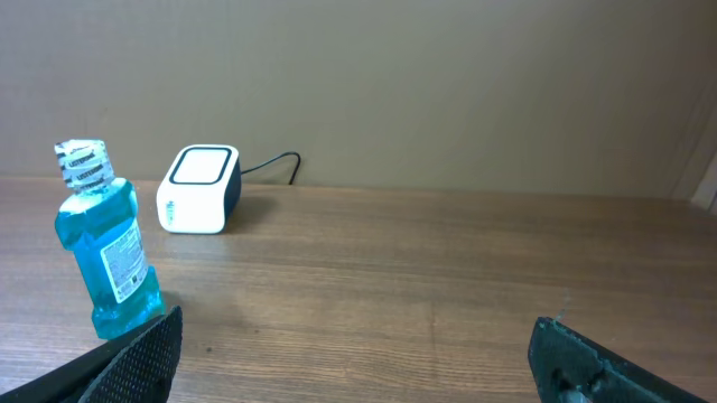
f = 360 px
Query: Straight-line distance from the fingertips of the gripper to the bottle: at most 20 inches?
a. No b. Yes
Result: b
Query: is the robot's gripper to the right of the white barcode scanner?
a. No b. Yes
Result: b
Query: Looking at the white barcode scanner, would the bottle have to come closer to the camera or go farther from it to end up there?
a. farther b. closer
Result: a
